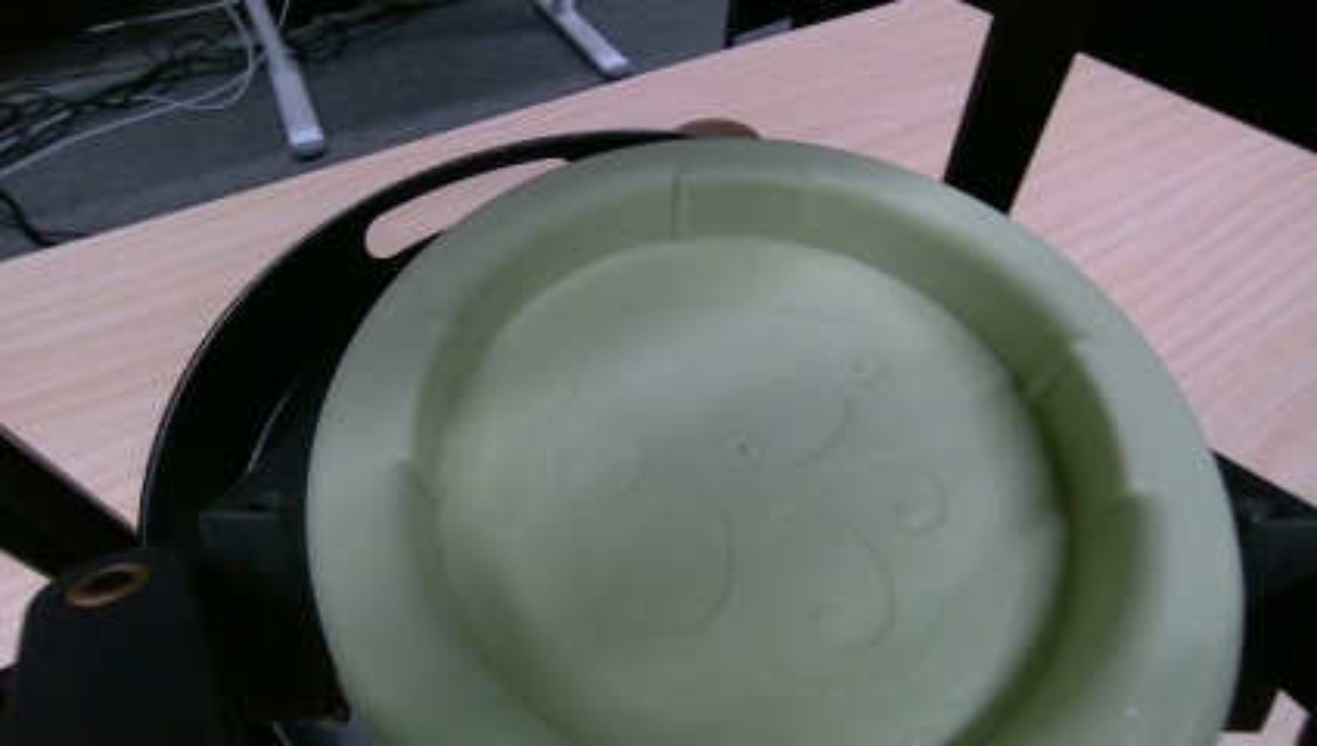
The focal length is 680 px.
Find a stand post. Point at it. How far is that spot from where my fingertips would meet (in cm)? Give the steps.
Where the fingertips would meet: pixel (716, 418), depth ≈ 11.4 cm
Stand post: pixel (1007, 101), depth ≈ 18.3 cm
Ahead = object depth - fingertip depth = 18.3 - 11.4 = 6.9 cm
Right of the fingertips ≈ 8.6 cm
Down from the fingertips ≈ -8.2 cm
Straight-line distance = sqrt(ahead^2 + right^2 + down^2) = sqrt(6.9^2 + 8.6^2 + (-8.2)^2) = 13.7 cm
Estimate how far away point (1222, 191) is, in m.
0.312
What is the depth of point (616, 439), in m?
0.076
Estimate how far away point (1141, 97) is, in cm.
36.8
